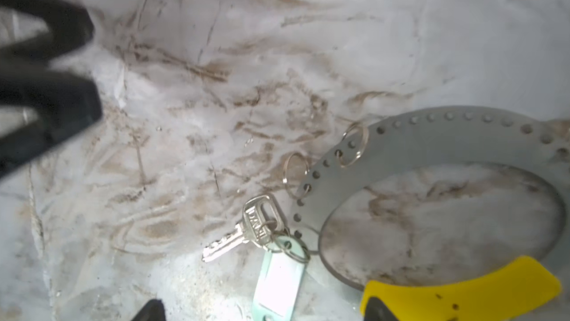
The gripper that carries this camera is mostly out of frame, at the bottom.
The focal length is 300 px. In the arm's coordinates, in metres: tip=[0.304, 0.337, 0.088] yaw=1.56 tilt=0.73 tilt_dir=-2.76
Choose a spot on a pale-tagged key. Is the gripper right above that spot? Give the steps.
Pale-tagged key: at (254, 227)
Going straight down, the gripper lands at: (301, 270)
Gap right in the image ≈ -0.026 m
Gap up in the image ≈ 0.020 m
Image right, in the arm's axes = (cos(yaw), sin(yaw)) = (cos(1.56), sin(1.56)) = (0.011, 1.000)
Image up, in the arm's axes = (-sin(yaw), cos(yaw)) = (-1.000, 0.011)
Move = gap right × image right + gap up × image up = -0.026 × (0.011, 1.000) + 0.020 × (-1.000, 0.011) = (-0.020, -0.026) m
New position = tip + move = (0.304, 0.337) + (-0.020, -0.026) = (0.284, 0.311) m
Distance to move = √((-0.020)² + (-0.026)²) = 0.033 m
Lined up (within 0.02 m)? 0.033 ≥ 0.02, so no
